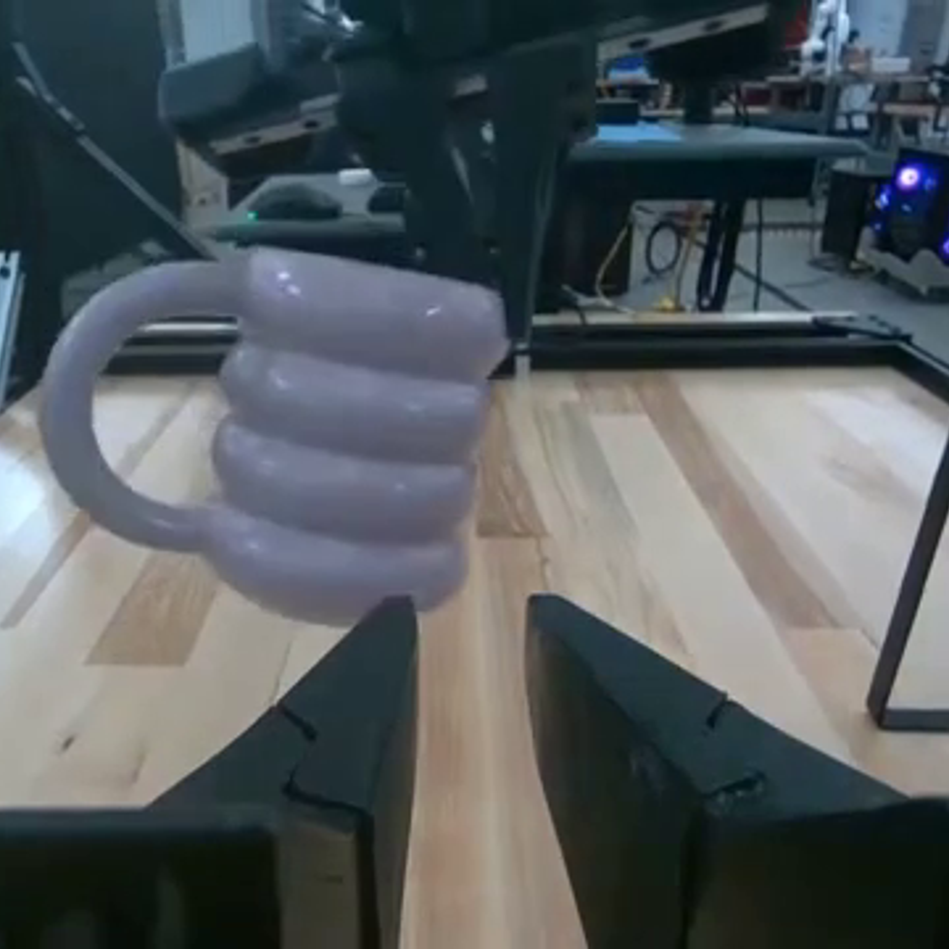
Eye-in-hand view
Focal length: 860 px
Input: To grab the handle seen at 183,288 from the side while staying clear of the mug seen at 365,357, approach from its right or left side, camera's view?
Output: left
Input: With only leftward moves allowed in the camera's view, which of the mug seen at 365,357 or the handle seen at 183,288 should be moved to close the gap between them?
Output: the mug
